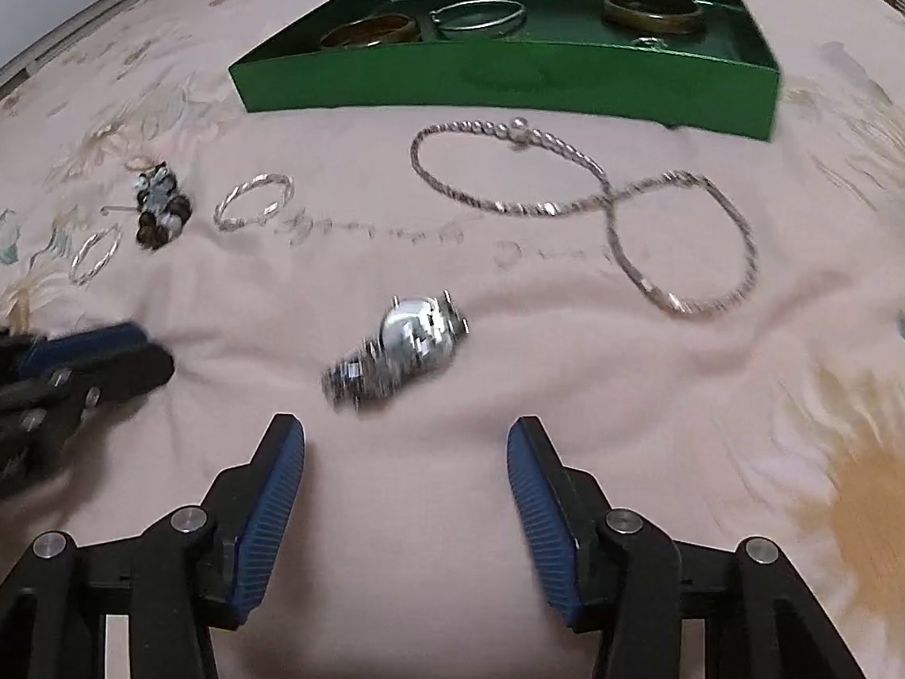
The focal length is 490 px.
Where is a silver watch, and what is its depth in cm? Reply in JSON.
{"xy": [418, 335], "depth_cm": 14.3}
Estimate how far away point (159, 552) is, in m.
0.064
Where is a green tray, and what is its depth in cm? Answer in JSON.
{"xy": [568, 59], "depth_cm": 18.5}
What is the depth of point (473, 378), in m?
0.130
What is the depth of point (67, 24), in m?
1.359
